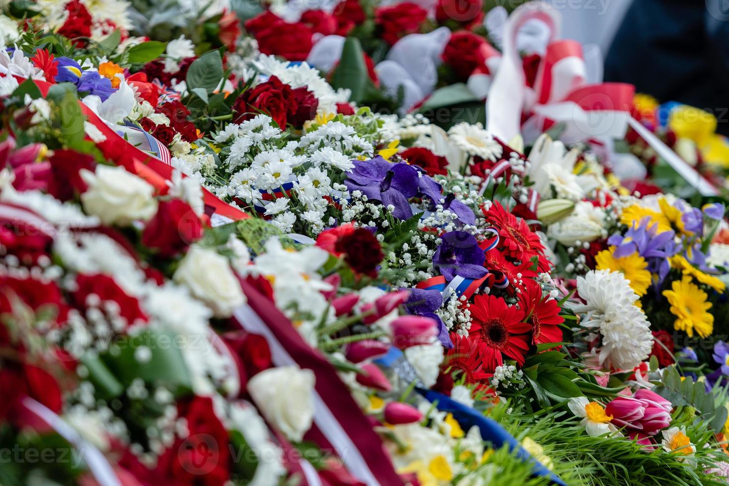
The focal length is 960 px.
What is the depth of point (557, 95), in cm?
154.2
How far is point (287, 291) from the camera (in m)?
0.812
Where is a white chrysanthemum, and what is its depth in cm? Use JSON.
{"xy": [614, 319], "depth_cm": 109.5}
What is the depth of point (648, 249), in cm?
126.1
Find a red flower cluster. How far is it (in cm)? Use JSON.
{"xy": [277, 103], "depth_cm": 113.8}
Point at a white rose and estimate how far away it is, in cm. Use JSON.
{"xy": [117, 196], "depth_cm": 76.7}
